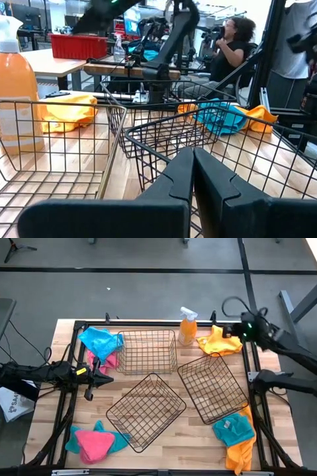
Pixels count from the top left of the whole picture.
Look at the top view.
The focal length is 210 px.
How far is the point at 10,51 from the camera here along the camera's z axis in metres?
0.40

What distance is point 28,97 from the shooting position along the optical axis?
419 millimetres

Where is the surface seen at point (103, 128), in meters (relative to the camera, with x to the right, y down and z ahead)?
(-0.146, 0.026, 0.593)

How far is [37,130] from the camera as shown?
444 mm

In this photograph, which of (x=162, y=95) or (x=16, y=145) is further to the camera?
(x=162, y=95)

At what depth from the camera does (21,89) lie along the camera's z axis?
1.338ft

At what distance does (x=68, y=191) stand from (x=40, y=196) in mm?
41

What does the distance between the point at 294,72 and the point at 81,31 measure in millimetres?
3238

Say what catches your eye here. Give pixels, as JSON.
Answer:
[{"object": "table", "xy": [41, 63]}]

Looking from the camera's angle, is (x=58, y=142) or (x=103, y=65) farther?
(x=103, y=65)

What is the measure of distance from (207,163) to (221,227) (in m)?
0.03

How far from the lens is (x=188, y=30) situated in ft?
2.52

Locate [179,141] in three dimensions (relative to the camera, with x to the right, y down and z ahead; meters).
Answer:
(0.054, 0.058, 0.543)

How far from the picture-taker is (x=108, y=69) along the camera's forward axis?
5.597ft

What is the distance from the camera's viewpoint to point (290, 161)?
1.575ft

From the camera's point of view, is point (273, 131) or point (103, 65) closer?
point (273, 131)

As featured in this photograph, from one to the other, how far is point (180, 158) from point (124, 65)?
176.0cm

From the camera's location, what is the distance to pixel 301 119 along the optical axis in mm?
781
